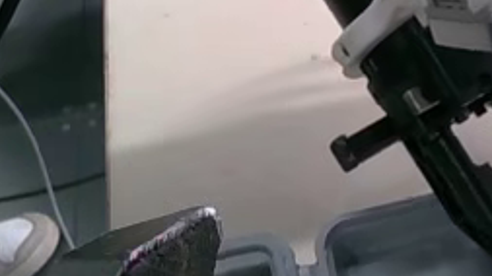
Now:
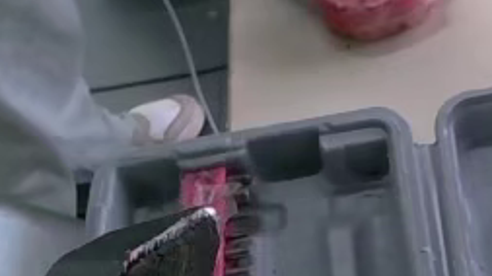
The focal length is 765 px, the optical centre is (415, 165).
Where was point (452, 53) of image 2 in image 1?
[325, 177]
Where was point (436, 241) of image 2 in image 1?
out of view
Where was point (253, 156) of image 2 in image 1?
out of view
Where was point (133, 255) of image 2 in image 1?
on the gripper
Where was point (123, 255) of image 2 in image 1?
on the gripper
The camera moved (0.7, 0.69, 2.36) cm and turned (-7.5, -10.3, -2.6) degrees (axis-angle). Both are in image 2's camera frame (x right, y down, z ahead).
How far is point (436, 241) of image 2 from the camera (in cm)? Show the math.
In image 1: out of view, so can't triangulate
Estimated depth ≈ 25.4 cm
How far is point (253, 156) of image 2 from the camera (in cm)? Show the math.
In image 1: out of view, so can't triangulate
Estimated depth ≈ 28.6 cm
